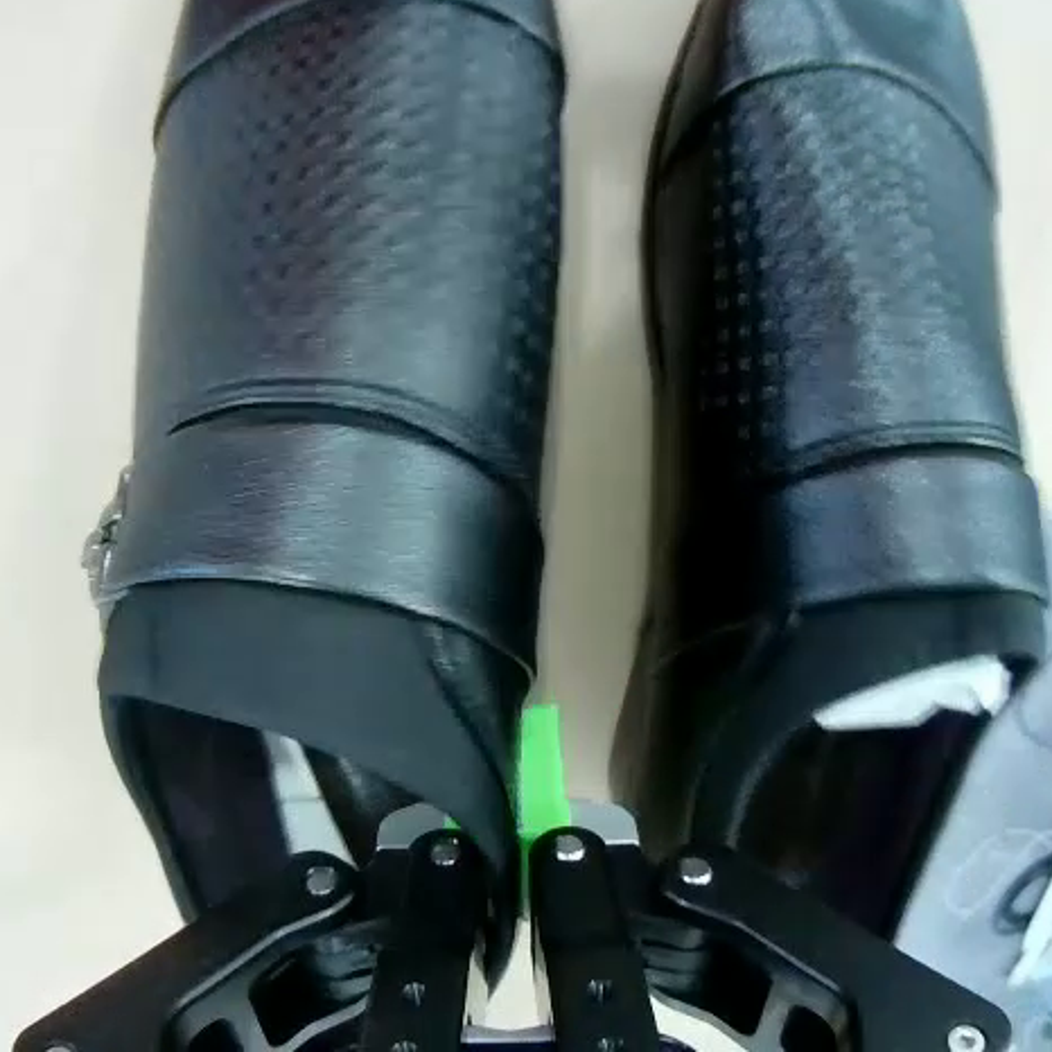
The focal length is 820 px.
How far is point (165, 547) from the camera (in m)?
0.101
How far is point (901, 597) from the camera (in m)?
0.117
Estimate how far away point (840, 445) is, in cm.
12.7
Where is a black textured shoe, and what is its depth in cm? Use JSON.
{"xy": [319, 565], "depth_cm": 9.9}
